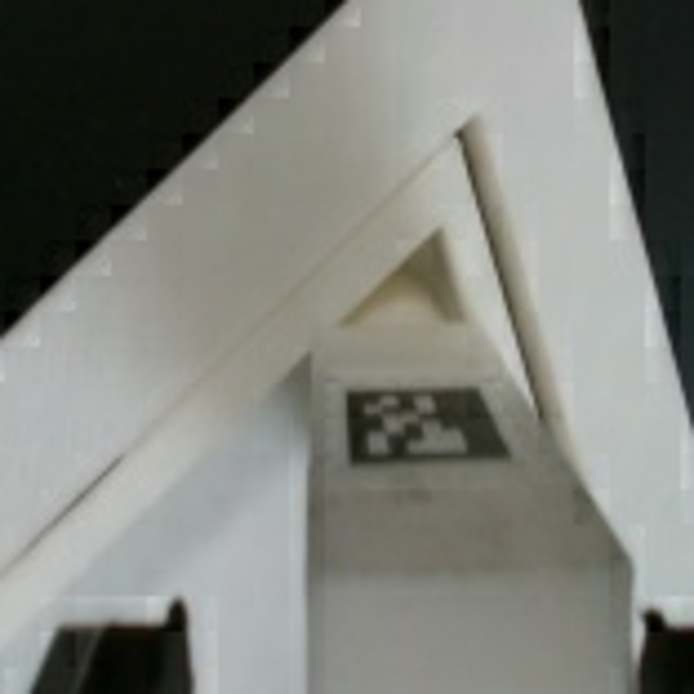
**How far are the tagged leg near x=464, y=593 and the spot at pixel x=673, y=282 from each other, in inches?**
4.4

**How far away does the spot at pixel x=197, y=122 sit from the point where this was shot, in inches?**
5.9

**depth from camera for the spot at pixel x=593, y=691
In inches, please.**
2.7

